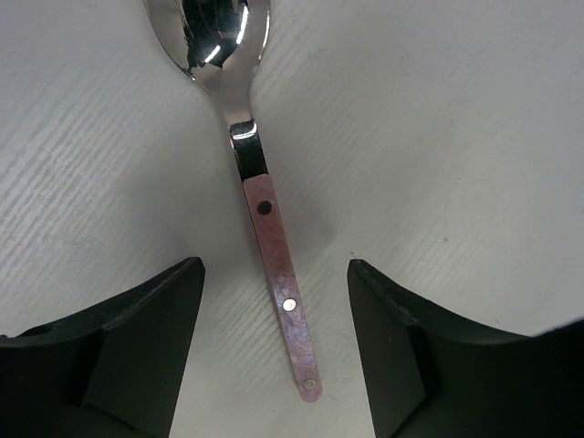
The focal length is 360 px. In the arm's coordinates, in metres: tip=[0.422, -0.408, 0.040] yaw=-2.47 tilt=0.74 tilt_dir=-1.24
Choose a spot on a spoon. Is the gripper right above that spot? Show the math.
Spoon: pixel (274, 238)
Going straight down, the gripper lands at: (275, 265)
Error right in the picture: about -0.001 m
Error up in the picture: about 0.012 m
Picture right, in the arm's axes = (cos(yaw), sin(yaw)) = (cos(-2.47), sin(-2.47)) = (-0.783, -0.622)
Picture up, in the arm's axes = (-sin(yaw), cos(yaw)) = (0.622, -0.783)
Move = error right * picture right + error up * picture up = -0.001 * (-0.783, -0.622) + 0.012 * (0.622, -0.783) = (0.008, -0.009) m
New position = tip + move = (0.422, -0.408) + (0.008, -0.009) = (0.430, -0.417) m
Distance to move = sqrt(0.008^2 + (-0.009)^2) = 0.012 m
Lined up (within 0.02 m)? 0.012 < 0.02, so yes
